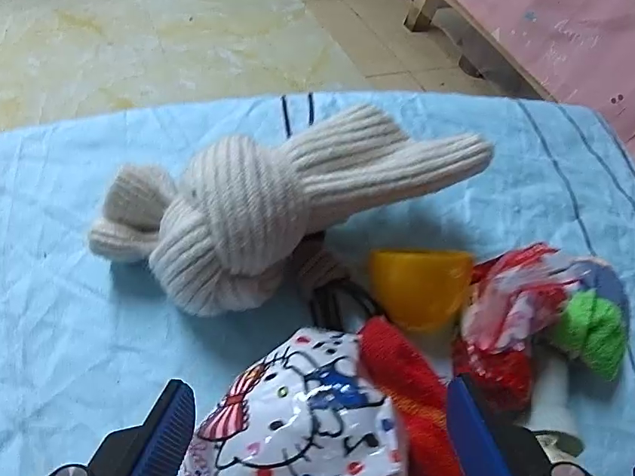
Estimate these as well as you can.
Input: To widen the gap between the cartoon-printed wrapper located at 303,447 and the yellow cup located at 420,285, which way in the picture should the cartoon-printed wrapper located at 303,447 be slid, right or left?
Output: left
Input: If you crop this photo from the bottom edge upward, is the yellow cup located at 420,285 the last of the two to be cut away, compared with the cartoon-printed wrapper located at 303,447?
Output: yes
Input: Would the lens need a shorter focus distance for the yellow cup located at 420,285 than for the cartoon-printed wrapper located at 303,447?
Output: no
Input: If an editor dragged the two together until they overlapped, respecting occlusion by depth, which of the yellow cup located at 420,285 or the cartoon-printed wrapper located at 303,447 would stay fully visible?
Output: the cartoon-printed wrapper
Input: To find the yellow cup located at 420,285 in the image after spotting the cartoon-printed wrapper located at 303,447, should I look left or right?
Output: right
Input: Measuring distance in pixels from the image's bottom edge, which of the cartoon-printed wrapper located at 303,447 or the yellow cup located at 420,285 is farther?
Output: the yellow cup
